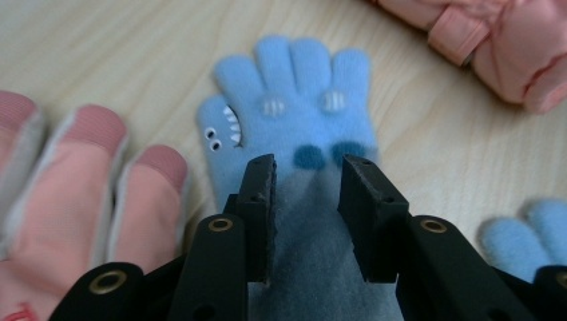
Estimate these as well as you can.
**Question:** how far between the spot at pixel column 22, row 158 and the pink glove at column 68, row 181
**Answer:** ~2.1 centimetres.

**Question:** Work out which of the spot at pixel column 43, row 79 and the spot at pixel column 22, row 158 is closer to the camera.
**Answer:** The spot at pixel column 22, row 158.

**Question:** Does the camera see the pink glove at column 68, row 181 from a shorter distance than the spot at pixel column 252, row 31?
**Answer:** Yes.

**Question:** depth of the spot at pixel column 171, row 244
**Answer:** ~9.8 centimetres.

